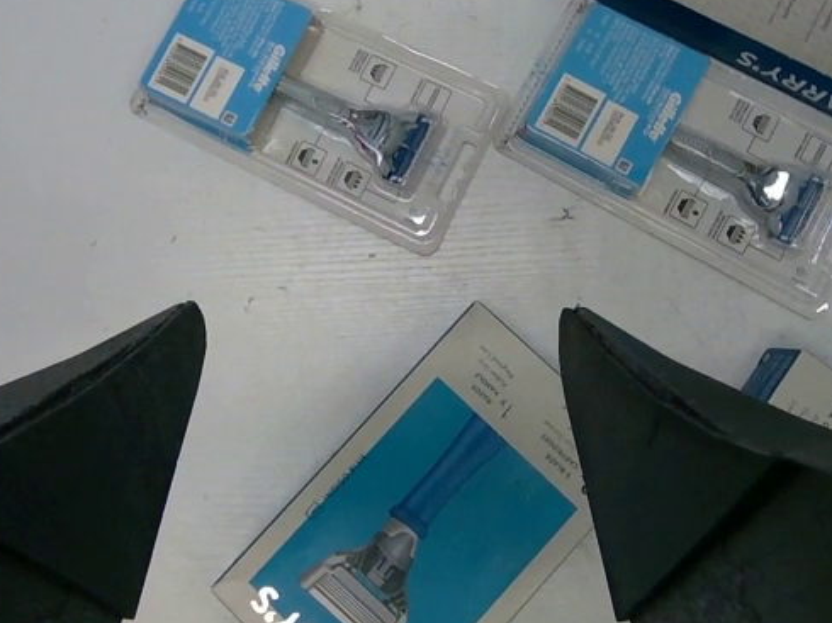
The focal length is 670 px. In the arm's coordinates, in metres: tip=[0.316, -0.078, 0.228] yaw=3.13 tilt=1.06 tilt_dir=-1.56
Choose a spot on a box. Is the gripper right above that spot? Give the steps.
Box: at (449, 505)
Where the gripper would land: (419, 339)
Offset right in the image ~ 0.016 m
Offset up in the image ~ -0.078 m
Image right, in the arm's axes = (cos(yaw), sin(yaw)) = (cos(3.13), sin(3.13)) = (-1.000, 0.012)
Image up, in the arm's axes = (-sin(yaw), cos(yaw)) = (-0.012, -1.000)
Move = offset right * image right + offset up * image up = 0.016 * (-1.000, 0.012) + (-0.078) * (-0.012, -1.000) = (-0.015, 0.078) m
New position = tip + move = (0.316, -0.078) + (-0.015, 0.078) = (0.301, 0.000) m
Distance to move = sqrt((-0.015)**2 + 0.078**2) = 0.079 m
Lined up (within 0.02 m)? 0.079 >= 0.02, so no
